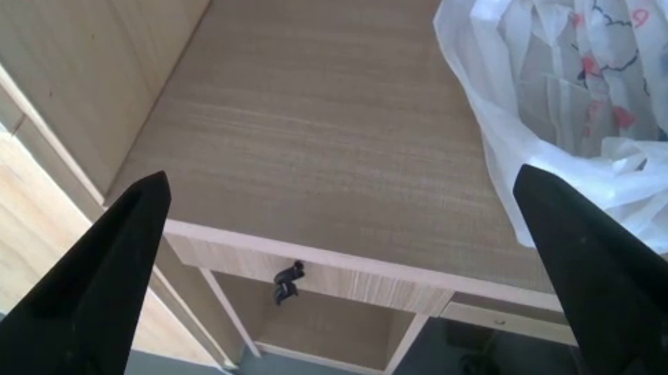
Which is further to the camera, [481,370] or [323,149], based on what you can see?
[481,370]

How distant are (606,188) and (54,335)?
311mm

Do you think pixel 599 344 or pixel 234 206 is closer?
pixel 599 344

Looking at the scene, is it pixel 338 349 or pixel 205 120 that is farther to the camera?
pixel 338 349

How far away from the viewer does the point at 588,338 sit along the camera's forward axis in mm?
99

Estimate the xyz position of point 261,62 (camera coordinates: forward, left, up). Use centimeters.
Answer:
(46.7, 7.5, 12.9)

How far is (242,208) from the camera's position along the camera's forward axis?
14.59 inches

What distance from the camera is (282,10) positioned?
511 millimetres

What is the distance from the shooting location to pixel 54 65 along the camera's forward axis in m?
0.29

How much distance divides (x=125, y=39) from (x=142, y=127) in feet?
0.27

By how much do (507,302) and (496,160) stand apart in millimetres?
138

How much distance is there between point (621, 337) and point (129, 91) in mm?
399

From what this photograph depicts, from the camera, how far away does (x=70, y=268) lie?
8.5 cm

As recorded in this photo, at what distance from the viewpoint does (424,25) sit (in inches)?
19.80

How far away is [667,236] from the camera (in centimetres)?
31.8

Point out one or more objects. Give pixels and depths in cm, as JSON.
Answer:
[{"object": "bag", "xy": [587, 87], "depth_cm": 43.7}]

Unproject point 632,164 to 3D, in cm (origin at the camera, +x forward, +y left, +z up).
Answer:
(28.4, -17.8, 1.4)

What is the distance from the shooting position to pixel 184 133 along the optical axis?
0.41 meters
